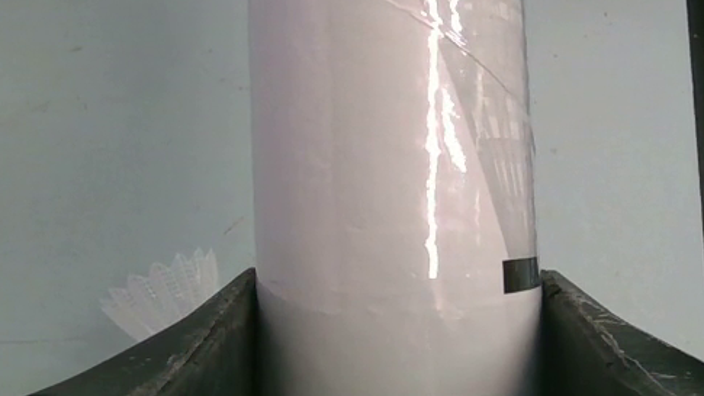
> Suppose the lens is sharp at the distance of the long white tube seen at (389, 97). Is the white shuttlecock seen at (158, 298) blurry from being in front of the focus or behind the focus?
behind the focus
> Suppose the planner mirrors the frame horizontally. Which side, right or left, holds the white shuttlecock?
right
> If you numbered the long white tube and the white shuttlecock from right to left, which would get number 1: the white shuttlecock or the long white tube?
the long white tube
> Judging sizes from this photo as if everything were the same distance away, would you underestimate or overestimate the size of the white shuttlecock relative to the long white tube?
underestimate
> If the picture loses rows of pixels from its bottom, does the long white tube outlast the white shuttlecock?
yes
